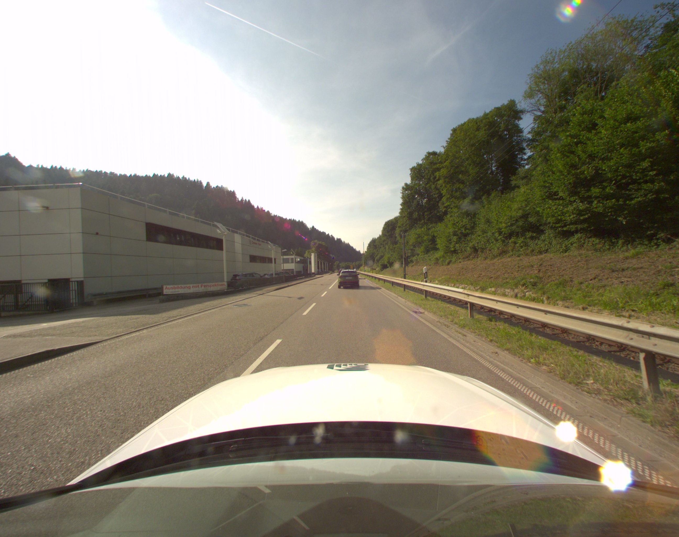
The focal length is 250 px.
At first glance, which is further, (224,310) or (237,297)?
(237,297)

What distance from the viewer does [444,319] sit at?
280 inches

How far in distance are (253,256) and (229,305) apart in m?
33.8

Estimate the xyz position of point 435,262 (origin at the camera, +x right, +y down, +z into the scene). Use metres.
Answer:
(15.15, -0.68, 42.22)

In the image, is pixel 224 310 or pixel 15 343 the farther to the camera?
pixel 224 310

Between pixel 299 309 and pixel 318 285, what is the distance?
14708 mm

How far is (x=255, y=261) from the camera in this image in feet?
143

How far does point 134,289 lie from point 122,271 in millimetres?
1448

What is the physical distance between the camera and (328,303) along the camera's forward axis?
1136 centimetres

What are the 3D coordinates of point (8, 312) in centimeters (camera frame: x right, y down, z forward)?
(-1871, 250, 1415)

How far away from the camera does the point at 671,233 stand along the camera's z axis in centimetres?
1164

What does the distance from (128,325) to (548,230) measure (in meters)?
23.5

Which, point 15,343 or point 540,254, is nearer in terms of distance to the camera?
point 15,343

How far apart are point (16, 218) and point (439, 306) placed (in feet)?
79.5

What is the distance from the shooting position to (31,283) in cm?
1346

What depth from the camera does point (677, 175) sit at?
1065 cm

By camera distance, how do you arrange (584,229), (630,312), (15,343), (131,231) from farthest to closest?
(131,231) > (584,229) > (630,312) > (15,343)

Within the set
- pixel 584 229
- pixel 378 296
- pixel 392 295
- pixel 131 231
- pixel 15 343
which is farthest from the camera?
pixel 131 231

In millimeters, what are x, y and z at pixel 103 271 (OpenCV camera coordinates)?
(-15544, 307, 16429)

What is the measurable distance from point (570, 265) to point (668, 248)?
3403 mm

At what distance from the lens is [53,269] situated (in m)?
15.2

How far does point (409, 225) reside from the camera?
2815 inches

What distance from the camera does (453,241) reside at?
114ft
